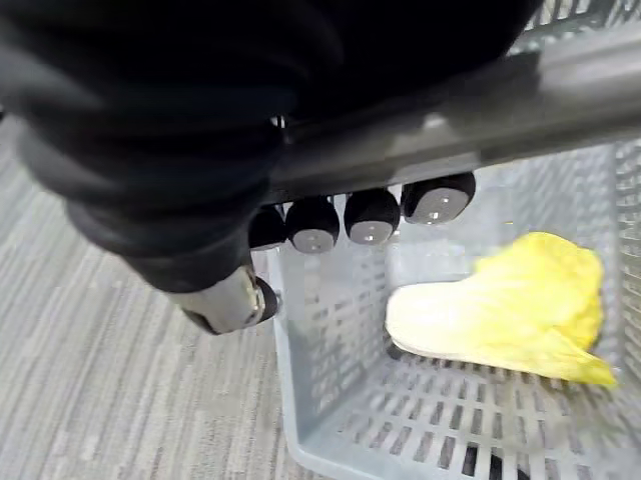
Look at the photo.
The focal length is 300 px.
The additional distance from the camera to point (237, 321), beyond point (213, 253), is 1 in.
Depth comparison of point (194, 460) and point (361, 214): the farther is point (194, 460).
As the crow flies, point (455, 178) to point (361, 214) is 1 in.
